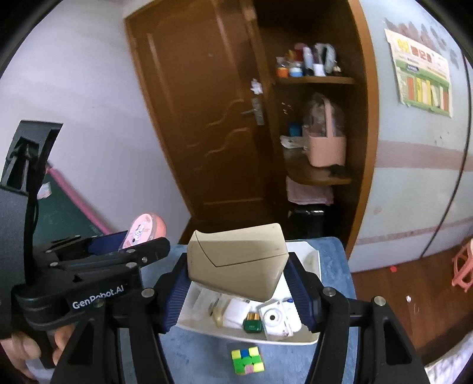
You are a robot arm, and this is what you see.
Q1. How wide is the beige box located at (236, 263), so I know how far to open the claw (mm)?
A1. 38

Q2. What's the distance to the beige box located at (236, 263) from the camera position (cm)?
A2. 9.3

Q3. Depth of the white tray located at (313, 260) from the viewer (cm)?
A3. 41.2

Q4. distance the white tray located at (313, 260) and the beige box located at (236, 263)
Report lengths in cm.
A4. 38.1

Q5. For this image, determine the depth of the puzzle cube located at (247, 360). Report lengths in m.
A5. 0.256

